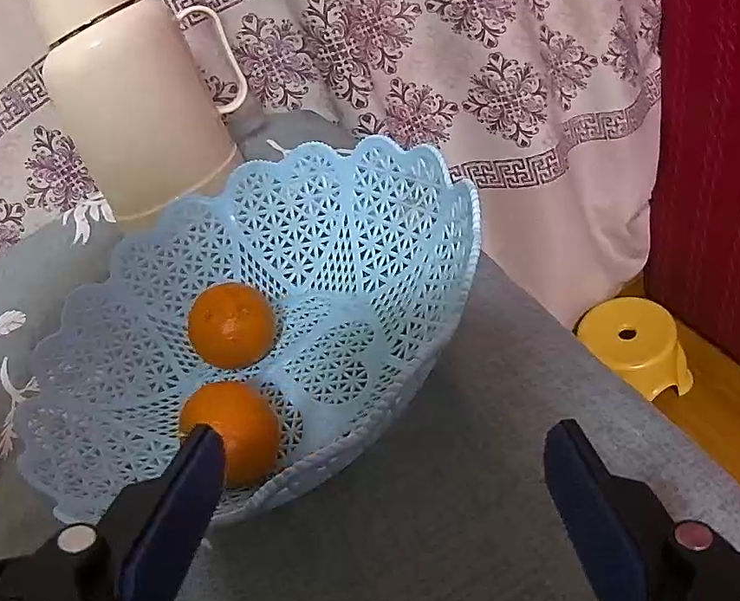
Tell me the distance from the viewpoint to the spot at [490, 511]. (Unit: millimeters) about 152 millimeters
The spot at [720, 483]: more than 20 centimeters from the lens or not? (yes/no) no
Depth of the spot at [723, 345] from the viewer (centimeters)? about 92.0 centimeters
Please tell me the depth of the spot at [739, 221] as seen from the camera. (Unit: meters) about 0.778 meters
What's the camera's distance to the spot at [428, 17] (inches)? about 26.0 inches
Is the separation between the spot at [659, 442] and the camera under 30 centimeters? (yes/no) yes
